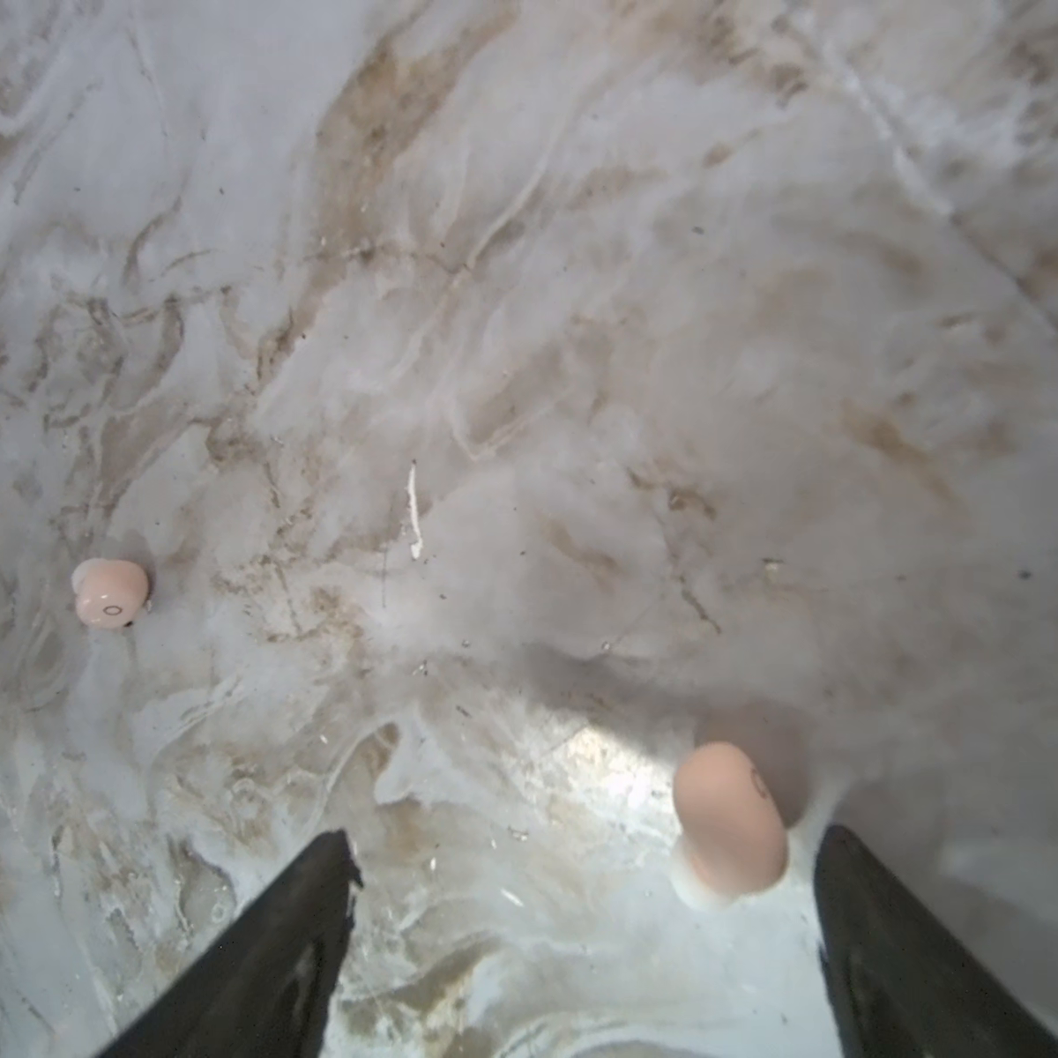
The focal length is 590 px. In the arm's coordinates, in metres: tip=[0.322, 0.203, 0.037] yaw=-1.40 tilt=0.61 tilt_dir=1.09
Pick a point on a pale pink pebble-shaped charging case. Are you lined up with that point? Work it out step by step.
Pale pink pebble-shaped charging case: at (111, 582)
Going straight down, the gripper lands at: (628, 797)
Error right in the picture ≈ -0.153 m
Error up in the picture ≈ 0.027 m
Picture right, in the arm's axes = (cos(yaw), sin(yaw)) = (cos(-1.40), sin(-1.40)) = (0.170, -0.985)
Picture up, in the arm's axes = (-sin(yaw), cos(yaw)) = (0.985, 0.170)
Move = error right × picture right + error up × picture up = -0.153 × (0.170, -0.985) + 0.027 × (0.985, 0.170) = (0.001, 0.155) m
Target = tip + move = (0.322, 0.203) + (0.001, 0.155) = (0.323, 0.358) m
Length of the move = √(0.001² + 0.155²) = 0.155 m
Lined up (within 0.02 m)? 0.155 ≥ 0.02, so no
